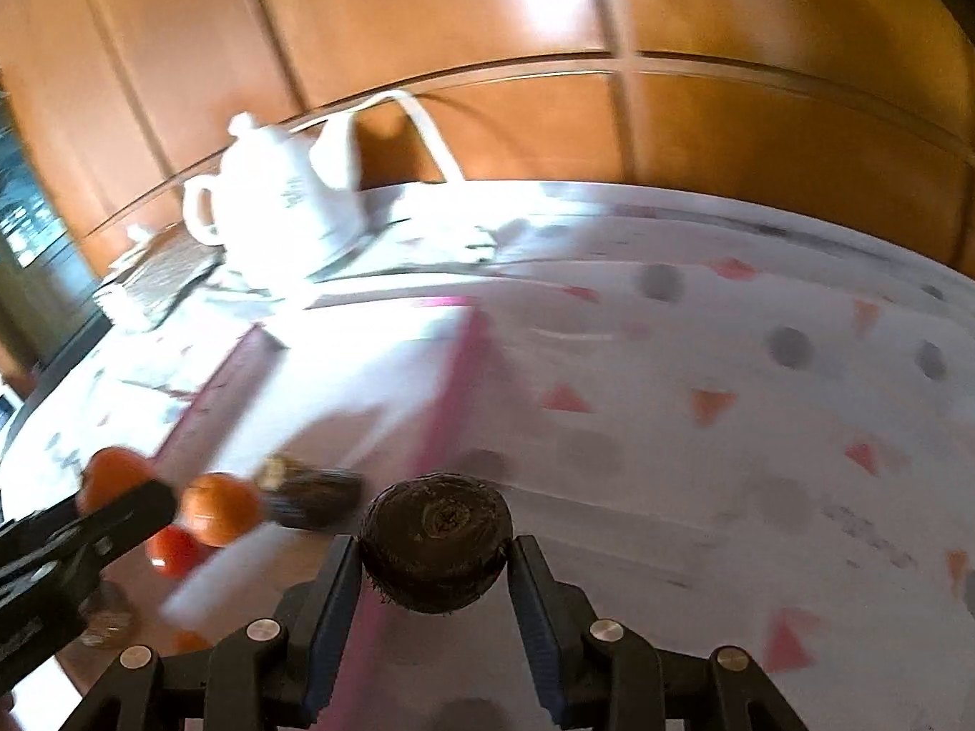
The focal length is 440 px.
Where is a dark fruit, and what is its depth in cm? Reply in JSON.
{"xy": [435, 544], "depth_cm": 11.5}
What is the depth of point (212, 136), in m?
0.515
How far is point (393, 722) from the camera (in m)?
0.145
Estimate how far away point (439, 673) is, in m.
0.155
